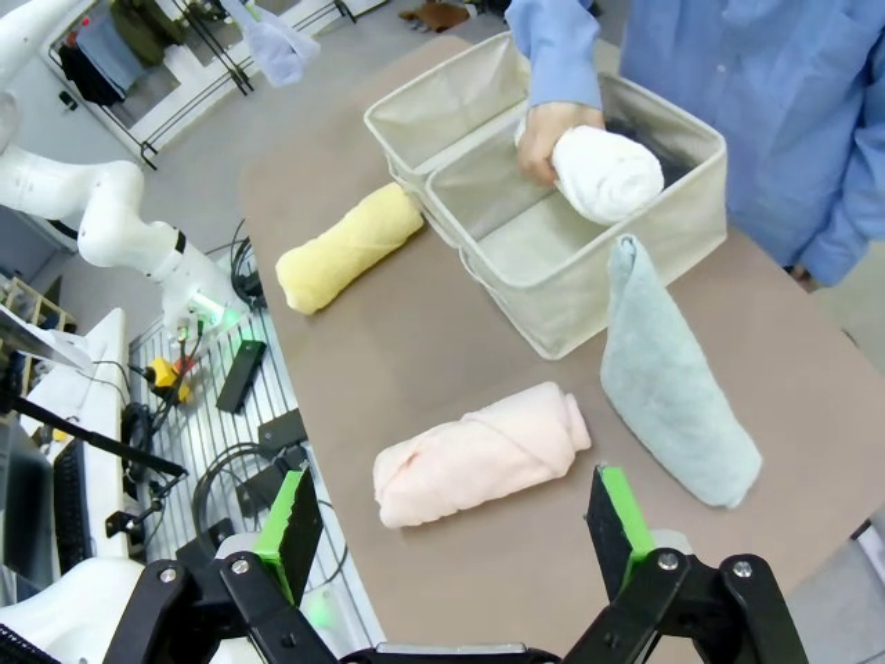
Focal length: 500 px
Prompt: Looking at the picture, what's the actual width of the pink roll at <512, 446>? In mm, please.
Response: Roughly 83 millimetres.

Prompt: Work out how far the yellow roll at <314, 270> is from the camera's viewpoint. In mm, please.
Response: Roughly 672 millimetres.

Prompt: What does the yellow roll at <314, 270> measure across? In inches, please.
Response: Roughly 3.0 inches.

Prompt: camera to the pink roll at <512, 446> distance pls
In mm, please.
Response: Roughly 444 millimetres.

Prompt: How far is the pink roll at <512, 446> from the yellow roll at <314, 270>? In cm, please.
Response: Roughly 38.3 centimetres.

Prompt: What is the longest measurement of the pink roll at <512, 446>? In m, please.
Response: Roughly 0.212 metres.

